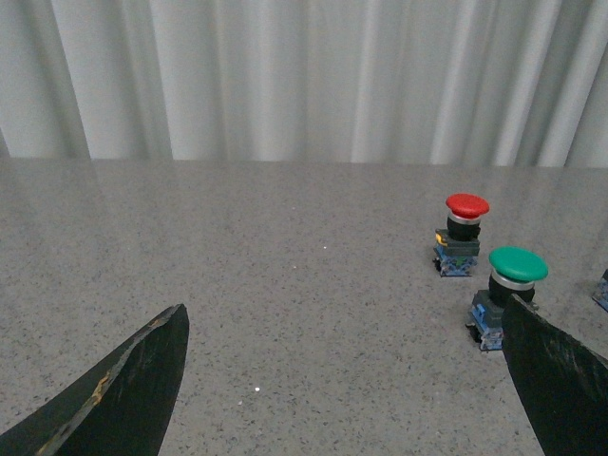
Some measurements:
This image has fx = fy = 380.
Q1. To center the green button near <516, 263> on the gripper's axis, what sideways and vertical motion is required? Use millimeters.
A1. Go 142 mm to the right and 83 mm down.

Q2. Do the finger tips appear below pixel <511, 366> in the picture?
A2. No.

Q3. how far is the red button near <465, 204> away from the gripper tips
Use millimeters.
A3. 281 mm, roughly.

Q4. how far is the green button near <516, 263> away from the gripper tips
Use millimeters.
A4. 219 mm, roughly.

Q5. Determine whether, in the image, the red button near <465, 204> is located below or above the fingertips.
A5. The red button near <465, 204> appears above the fingertips in the image.

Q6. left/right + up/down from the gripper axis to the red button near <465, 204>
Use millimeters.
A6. To line the gripper up with the red button near <465, 204> in its own frame, it should move 138 mm to the right and 79 mm down.

